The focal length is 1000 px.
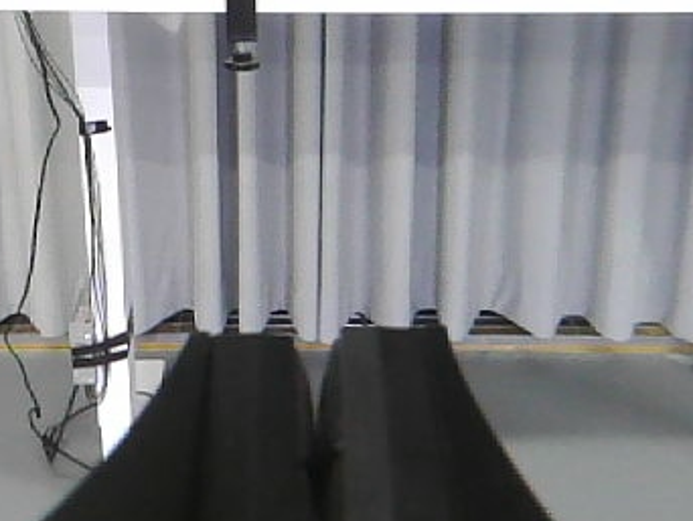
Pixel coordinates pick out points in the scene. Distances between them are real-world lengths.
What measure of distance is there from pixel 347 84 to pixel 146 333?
2.086 ft

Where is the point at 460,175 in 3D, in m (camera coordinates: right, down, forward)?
(0.205, -0.152, 1.788)

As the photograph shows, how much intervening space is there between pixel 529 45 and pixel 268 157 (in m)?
0.498

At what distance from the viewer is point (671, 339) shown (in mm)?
1994

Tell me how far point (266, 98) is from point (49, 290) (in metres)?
0.559

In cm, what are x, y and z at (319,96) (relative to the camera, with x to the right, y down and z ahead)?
(-4.7, -28.4, 171.0)

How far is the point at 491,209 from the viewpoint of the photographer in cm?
186.5

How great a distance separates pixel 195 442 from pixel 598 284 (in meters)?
1.909

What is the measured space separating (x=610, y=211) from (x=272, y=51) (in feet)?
2.267

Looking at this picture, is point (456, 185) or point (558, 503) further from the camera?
point (456, 185)

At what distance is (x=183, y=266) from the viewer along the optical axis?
1.899 m

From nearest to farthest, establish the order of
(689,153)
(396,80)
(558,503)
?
(558,503)
(396,80)
(689,153)

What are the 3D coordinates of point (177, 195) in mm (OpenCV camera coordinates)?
(-312, -119, 1829)

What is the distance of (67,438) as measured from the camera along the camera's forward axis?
1.666m

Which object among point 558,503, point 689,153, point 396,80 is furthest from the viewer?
point 689,153

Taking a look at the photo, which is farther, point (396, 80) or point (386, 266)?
point (386, 266)

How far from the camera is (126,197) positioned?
1.791 metres

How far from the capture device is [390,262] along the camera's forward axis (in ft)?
6.103

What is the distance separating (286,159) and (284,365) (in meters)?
1.684

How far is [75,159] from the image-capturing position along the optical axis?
1776 millimetres

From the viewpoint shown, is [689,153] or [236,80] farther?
[689,153]

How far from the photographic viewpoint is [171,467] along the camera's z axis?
0.094 m

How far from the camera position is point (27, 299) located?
1.898m
